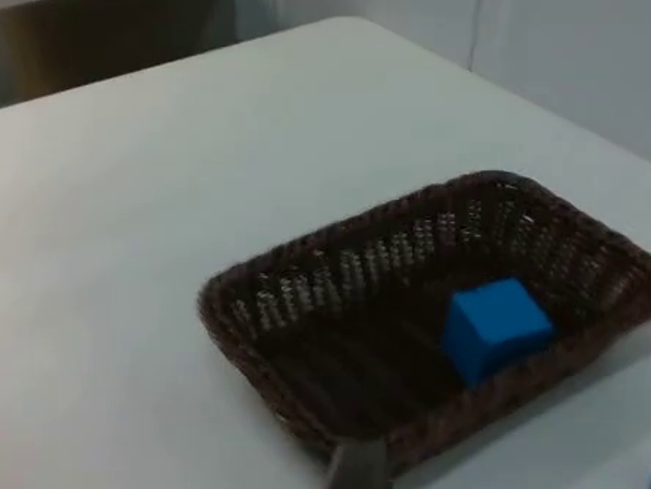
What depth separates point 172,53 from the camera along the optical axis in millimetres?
1527

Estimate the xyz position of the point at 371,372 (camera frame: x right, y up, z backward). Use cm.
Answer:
(3.2, -8.8, -61.0)

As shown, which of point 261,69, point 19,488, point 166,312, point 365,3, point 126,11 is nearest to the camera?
point 19,488

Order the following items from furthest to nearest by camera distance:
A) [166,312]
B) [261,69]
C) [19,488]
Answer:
1. [261,69]
2. [166,312]
3. [19,488]

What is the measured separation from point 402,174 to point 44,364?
37.6 centimetres

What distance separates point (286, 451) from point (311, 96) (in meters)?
0.495

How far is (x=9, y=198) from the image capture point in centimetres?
79.1

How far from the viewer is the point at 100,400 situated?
23.64 inches

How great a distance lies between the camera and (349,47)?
106.9 cm

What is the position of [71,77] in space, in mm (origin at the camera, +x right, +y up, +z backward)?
(-441, 290, -1573)

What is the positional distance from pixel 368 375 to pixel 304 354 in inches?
1.92

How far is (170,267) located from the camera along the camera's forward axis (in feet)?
2.354

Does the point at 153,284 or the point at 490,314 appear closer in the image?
the point at 490,314

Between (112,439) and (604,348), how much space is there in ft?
1.061

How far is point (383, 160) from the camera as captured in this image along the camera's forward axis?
2.826 feet

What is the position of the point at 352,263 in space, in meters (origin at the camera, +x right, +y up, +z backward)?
(0.020, -0.014, -0.655)

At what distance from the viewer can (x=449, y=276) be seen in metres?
0.698

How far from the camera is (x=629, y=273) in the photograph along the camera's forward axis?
2.070ft

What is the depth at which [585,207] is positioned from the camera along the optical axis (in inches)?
31.61

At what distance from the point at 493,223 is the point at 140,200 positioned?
12.22 inches

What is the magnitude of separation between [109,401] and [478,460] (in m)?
0.246

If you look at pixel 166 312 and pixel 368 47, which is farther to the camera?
pixel 368 47
